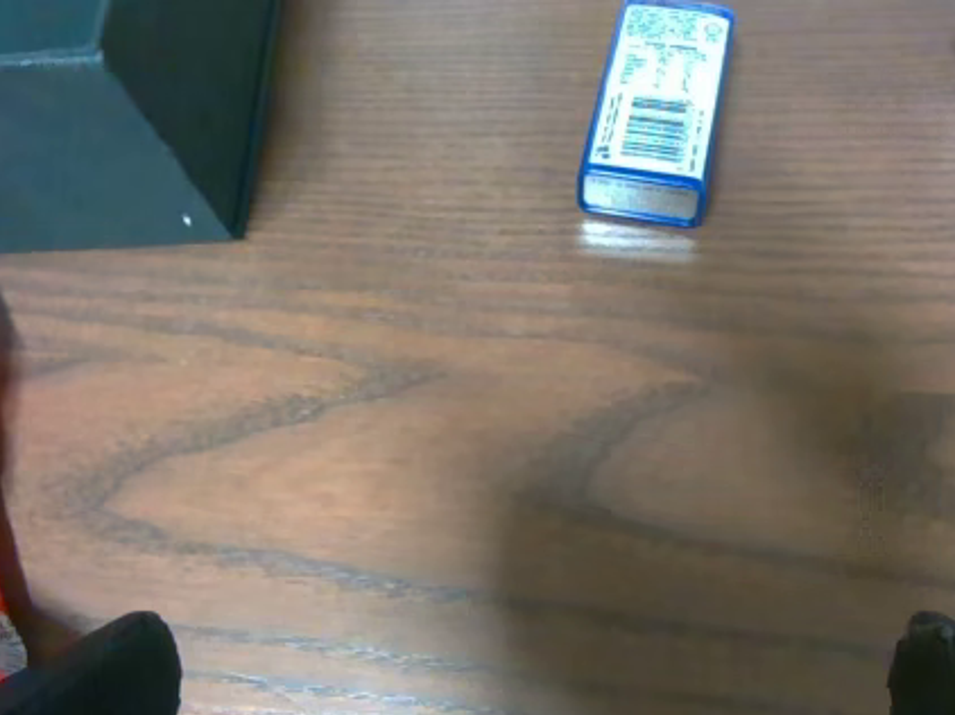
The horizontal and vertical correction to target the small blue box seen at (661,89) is 4 cm to the right and 7 cm up.
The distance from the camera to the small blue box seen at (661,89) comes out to 23 cm.
